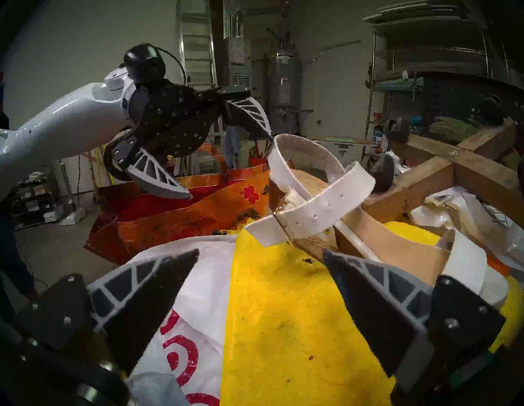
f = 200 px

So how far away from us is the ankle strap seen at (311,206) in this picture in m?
0.117 m
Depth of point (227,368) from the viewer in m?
0.109 m
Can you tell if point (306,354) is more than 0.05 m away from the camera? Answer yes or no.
yes
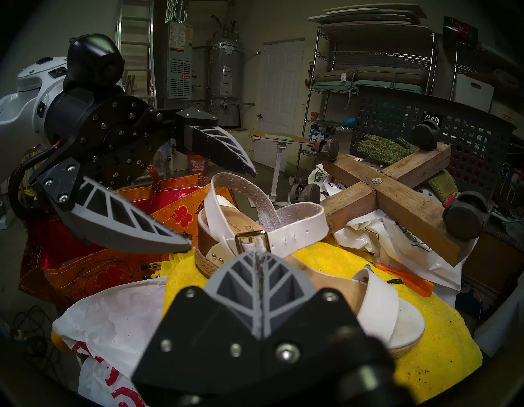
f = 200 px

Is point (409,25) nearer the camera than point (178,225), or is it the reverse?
point (178,225)
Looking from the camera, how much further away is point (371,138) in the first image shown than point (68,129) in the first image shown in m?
2.082 m
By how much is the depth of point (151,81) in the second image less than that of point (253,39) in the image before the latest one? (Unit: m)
0.984 m
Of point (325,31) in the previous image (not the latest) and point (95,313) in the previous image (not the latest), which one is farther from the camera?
point (325,31) in the previous image (not the latest)
